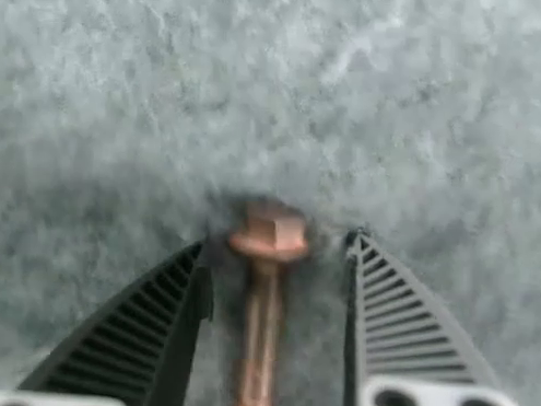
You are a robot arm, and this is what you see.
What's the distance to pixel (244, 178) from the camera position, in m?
Pixel (244, 178) sits about 0.122 m away.
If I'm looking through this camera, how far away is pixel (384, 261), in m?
Somewhere near 0.114 m.
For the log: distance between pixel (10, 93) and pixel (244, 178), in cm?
I'd say 6.1 cm.
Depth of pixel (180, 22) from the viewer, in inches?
4.6 in or so.
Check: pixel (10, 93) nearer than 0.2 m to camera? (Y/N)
Y
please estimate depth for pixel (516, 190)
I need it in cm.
I'd estimate 12.6 cm.
